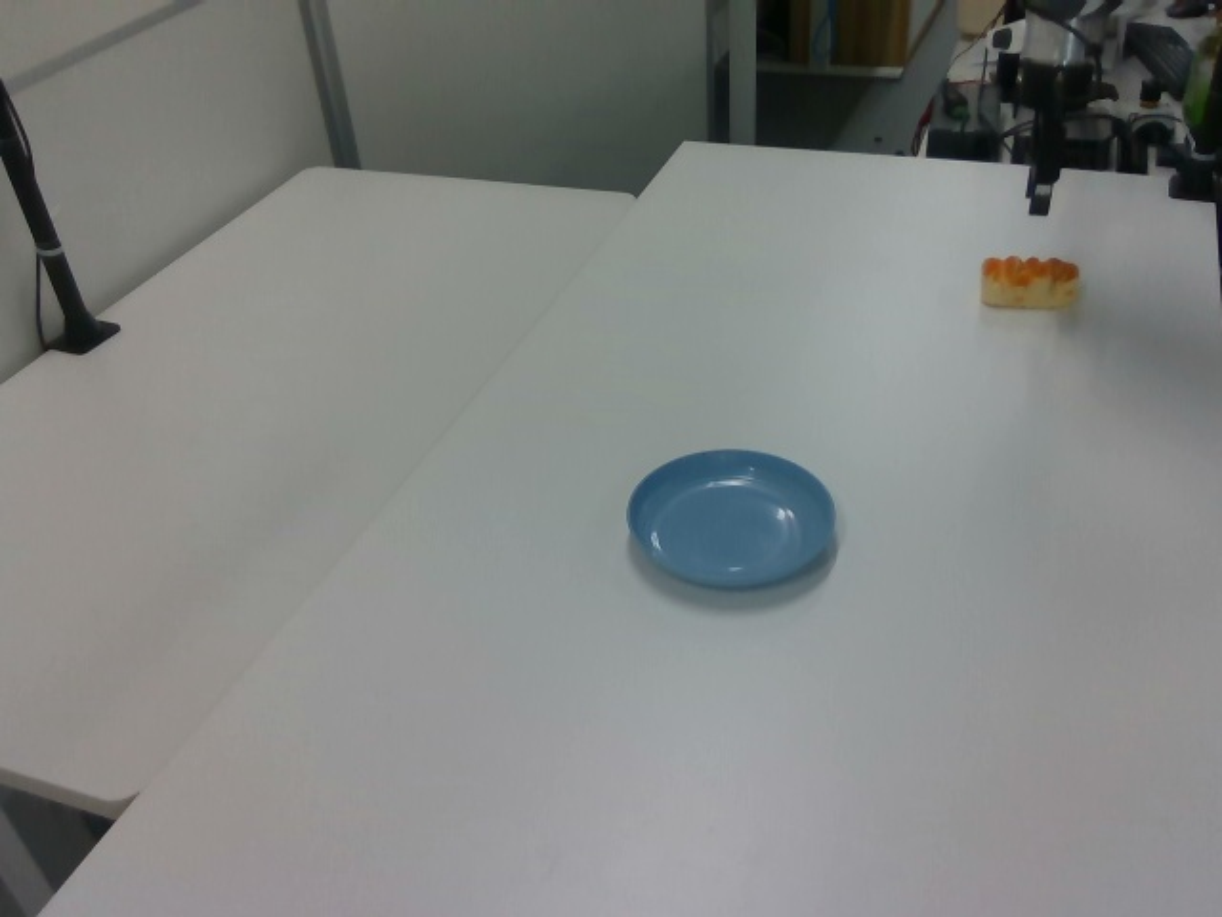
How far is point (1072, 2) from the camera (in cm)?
113.7
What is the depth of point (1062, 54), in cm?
126.6
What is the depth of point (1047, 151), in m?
1.286
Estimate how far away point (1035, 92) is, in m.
1.301
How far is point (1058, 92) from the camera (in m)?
1.288
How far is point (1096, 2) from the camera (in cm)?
114.9
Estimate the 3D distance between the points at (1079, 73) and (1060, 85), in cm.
2.3
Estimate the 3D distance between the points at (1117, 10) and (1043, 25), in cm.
10.1
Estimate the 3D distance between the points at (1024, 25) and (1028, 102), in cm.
8.2
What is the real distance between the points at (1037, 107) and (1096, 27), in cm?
9.8
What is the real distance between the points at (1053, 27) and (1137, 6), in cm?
9.9
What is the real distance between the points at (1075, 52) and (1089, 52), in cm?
1.6
